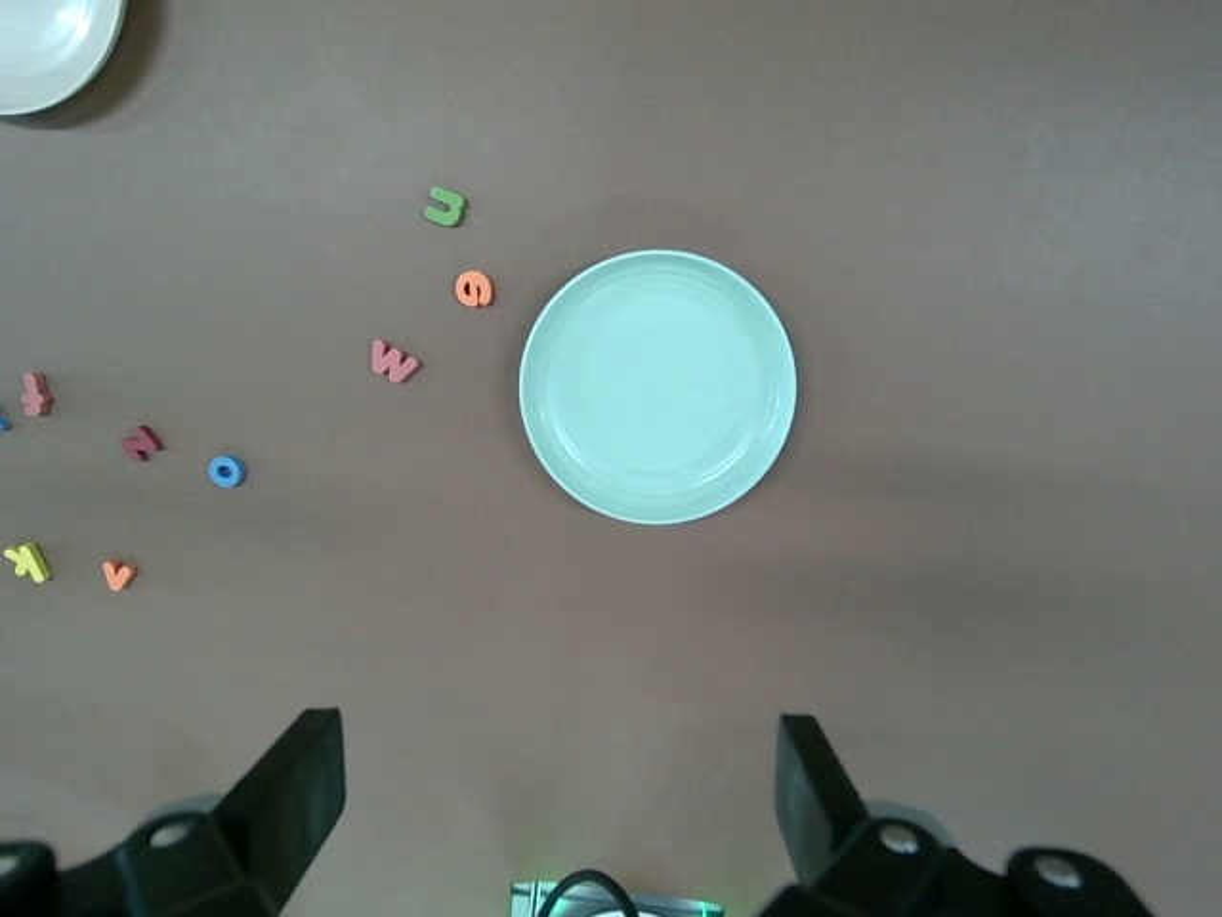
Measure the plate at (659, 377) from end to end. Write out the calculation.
Physical size ~ 19.8 cm
Endpoints: (520, 387), (795, 387)
Apparent size = 795 - 520 = 275 px
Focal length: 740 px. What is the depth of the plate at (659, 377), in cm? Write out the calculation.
Depth = focal length * physical size / apparent size = 740 * 19.8 / 275 = 53.3 cm
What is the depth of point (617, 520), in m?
0.582
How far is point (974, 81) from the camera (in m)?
0.493
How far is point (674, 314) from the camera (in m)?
0.534
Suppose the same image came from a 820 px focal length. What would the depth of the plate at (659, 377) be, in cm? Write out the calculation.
Depth = focal length * physical size / apparent size = 820 * 19.8 / 275 = 59.0 cm
